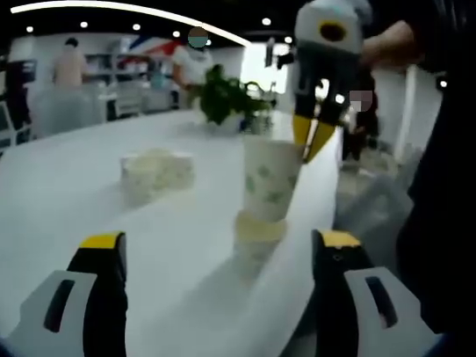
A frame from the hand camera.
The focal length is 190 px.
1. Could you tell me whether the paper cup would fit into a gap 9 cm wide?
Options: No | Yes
Yes
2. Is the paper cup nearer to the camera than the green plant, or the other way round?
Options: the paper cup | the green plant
the paper cup
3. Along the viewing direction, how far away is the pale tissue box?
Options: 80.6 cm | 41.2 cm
41.2 cm
